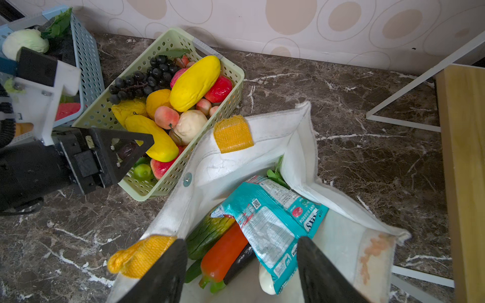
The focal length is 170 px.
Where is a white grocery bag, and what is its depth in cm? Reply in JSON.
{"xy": [354, 239], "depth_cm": 17.0}
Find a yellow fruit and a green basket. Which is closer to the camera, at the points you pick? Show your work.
Yellow fruit: pixel (196, 81), depth ≈ 31.3 cm
Green basket: pixel (98, 117), depth ≈ 34.6 cm
Compare the depths: 31.3 < 34.6
Closer: yellow fruit
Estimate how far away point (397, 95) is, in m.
0.30
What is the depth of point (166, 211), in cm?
15.6
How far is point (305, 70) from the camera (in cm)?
42.8
